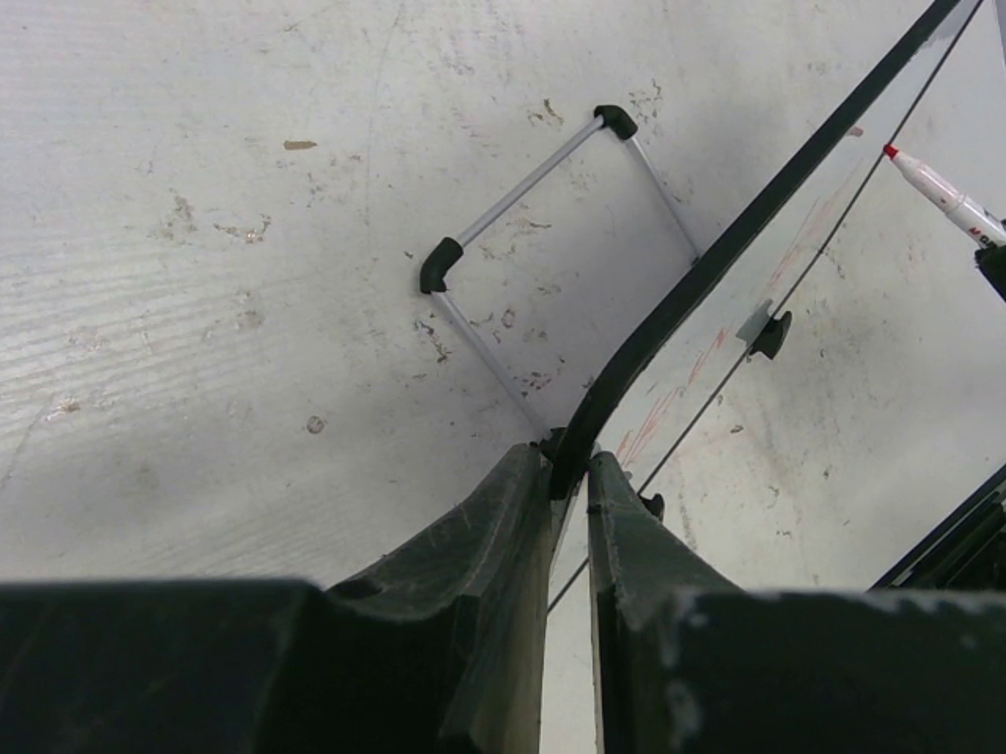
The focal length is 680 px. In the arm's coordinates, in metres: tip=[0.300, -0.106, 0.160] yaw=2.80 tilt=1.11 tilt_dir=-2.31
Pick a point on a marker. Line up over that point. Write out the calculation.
Marker: pixel (961, 208)
Going straight down, the gripper lands at: (343, 452)
Offset right in the image ≈ 0.163 m
Offset up in the image ≈ 0.091 m
Image right, in the arm's axes = (cos(yaw), sin(yaw)) = (cos(2.80), sin(2.80)) = (-0.942, 0.335)
Image up, in the arm's axes = (-sin(yaw), cos(yaw)) = (-0.335, -0.942)
Move = offset right · image right + offset up · image up = 0.163 · (-0.942, 0.335) + 0.091 · (-0.335, -0.942) = (-0.184, -0.031) m
New position = tip + move = (0.300, -0.106) + (-0.184, -0.031) = (0.116, -0.137) m
Length of the move = √((-0.184)² + (-0.031)²) = 0.187 m
Already lined up (within 0.02 m)? 0.187 ≥ 0.02, so no
